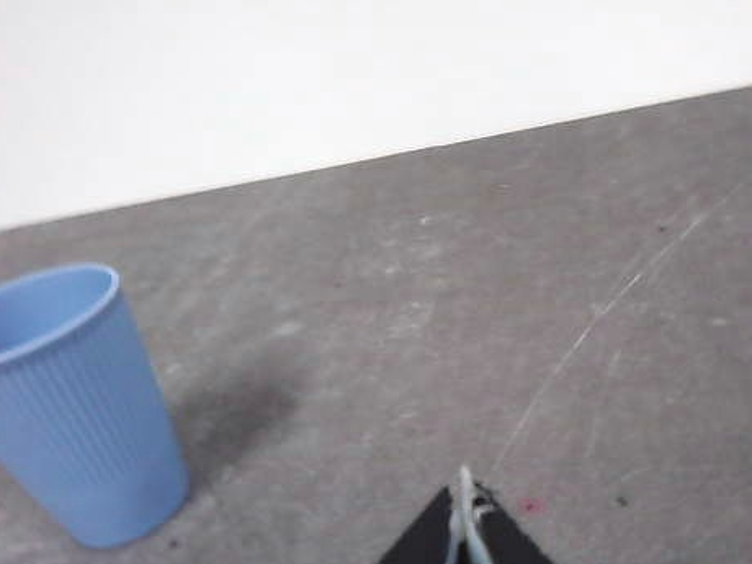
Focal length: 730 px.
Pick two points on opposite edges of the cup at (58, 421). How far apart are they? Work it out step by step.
Actual span ≈ 12.2 cm
Endpoints: (7, 283), (104, 546)
Span in pixels = √((104 - 7)² + (546 - 283)²) = 280 px
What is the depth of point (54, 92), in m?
0.71
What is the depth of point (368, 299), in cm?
48.2
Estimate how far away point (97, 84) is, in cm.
70.0
